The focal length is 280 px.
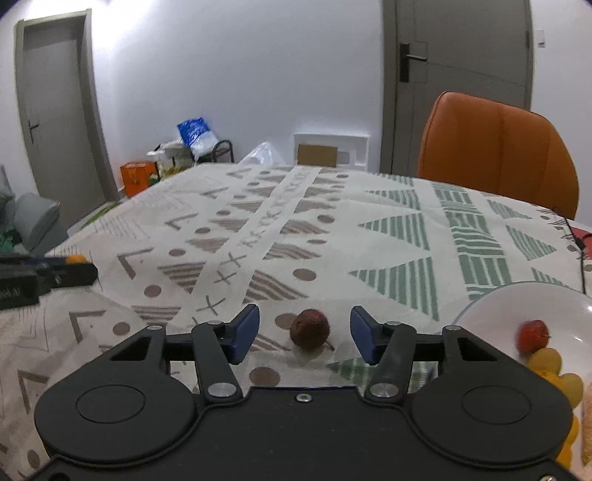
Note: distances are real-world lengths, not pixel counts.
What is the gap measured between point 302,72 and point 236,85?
0.450 m

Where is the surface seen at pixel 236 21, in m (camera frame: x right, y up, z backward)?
(-0.420, 1.400, -1.279)

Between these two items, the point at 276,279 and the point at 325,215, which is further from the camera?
the point at 325,215

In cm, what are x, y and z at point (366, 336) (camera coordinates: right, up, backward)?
(2.5, -3.7, -10.5)

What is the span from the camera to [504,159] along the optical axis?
0.530 meters

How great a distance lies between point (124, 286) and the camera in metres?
0.215

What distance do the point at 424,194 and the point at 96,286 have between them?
15.80 inches

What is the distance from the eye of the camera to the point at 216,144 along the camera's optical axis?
64.64 inches

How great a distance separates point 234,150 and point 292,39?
849 millimetres

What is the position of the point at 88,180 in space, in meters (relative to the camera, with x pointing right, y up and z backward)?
(-2.019, 0.604, -1.959)

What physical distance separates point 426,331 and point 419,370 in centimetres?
4.1

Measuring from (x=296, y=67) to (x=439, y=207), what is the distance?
57.49 inches

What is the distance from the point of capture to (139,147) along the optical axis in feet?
6.684

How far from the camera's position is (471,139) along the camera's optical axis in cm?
51.8

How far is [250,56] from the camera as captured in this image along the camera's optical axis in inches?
55.09

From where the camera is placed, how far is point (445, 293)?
19.5 centimetres

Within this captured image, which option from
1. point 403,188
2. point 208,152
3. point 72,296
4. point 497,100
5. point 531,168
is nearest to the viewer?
point 72,296

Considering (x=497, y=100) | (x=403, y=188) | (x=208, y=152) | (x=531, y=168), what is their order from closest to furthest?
(x=403, y=188) → (x=531, y=168) → (x=497, y=100) → (x=208, y=152)

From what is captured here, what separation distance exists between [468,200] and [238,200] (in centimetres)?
31.5

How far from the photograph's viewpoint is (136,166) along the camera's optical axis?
6.615ft

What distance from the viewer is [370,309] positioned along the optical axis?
7.40 inches

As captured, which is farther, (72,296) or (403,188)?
(403,188)

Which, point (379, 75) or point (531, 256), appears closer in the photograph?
point (531, 256)
